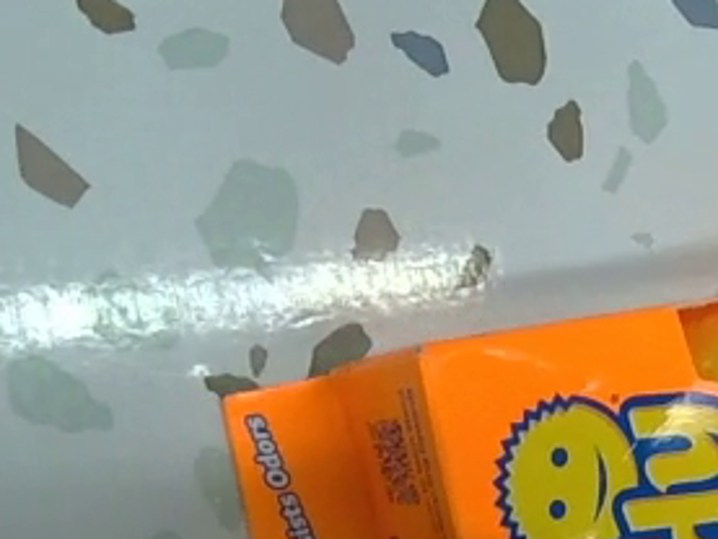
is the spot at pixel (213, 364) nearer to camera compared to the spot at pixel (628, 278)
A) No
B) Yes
B) Yes
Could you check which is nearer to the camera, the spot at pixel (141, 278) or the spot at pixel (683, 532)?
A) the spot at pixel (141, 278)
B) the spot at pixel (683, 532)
B) the spot at pixel (683, 532)
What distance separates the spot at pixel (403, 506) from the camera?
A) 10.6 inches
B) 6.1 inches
B) 6.1 inches
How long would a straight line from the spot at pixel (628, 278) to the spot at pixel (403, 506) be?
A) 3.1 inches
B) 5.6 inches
A) 3.1 inches
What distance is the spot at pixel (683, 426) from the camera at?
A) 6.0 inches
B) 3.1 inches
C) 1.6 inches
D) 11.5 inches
A) 6.0 inches
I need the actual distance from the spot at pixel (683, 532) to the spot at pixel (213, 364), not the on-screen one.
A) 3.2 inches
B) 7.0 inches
A) 3.2 inches
